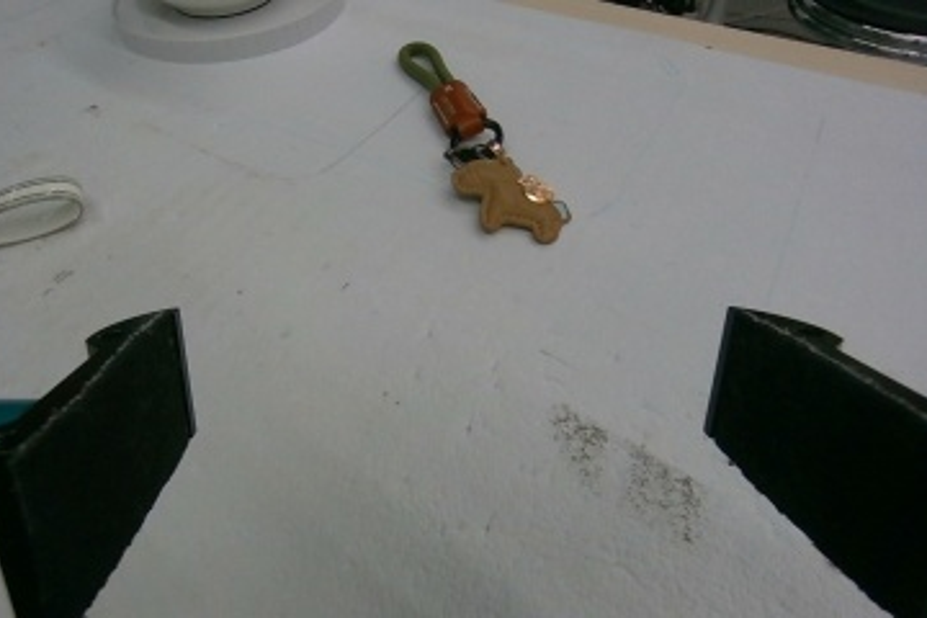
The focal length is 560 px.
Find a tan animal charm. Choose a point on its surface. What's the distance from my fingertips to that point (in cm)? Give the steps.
Where the fingertips would meet: at (432, 340), depth: about 11.2 cm
Tan animal charm: at (518, 204), depth: about 25.1 cm
Forward = object depth - fingertip depth = 25.1 - 11.2 = 13.9 cm
Right of the fingertips: about 5.0 cm
Down from the fingertips: about -5.3 cm
Total distance = sqrt(forward^2 + right^2 + down^2) = sqrt(13.9^2 + 5.0^2 + (-5.3)^2) = 15.7 cm
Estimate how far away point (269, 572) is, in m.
0.166
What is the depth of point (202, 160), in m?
0.298
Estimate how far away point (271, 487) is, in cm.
18.2
